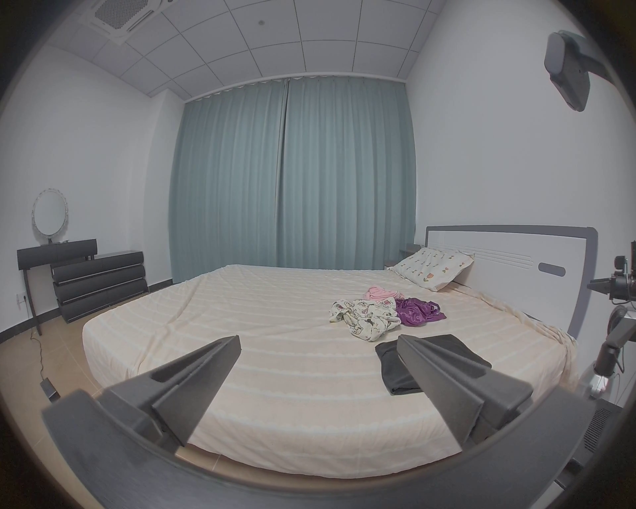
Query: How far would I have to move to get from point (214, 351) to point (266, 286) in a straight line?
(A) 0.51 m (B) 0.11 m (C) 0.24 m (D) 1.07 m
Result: D
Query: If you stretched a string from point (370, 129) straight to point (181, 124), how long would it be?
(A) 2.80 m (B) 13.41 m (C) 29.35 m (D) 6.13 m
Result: A
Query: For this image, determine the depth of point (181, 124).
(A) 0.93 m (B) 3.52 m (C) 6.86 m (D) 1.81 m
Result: D
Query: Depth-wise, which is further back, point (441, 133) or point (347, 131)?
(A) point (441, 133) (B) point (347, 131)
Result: B
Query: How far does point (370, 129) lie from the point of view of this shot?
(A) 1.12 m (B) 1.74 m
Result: B
